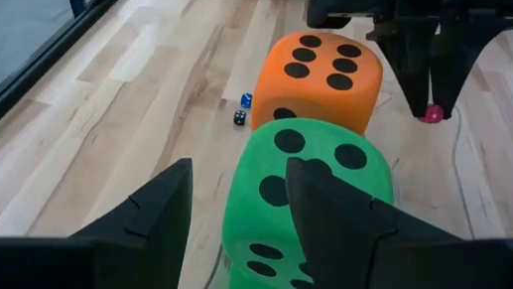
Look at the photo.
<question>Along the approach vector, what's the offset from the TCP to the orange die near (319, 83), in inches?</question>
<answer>About 4.2 in.</answer>
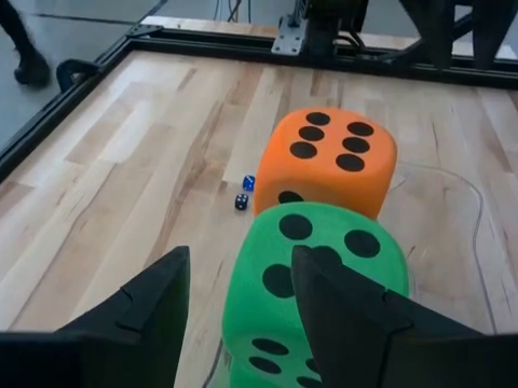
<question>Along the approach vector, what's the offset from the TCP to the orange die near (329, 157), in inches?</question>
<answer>About 4.5 in.</answer>
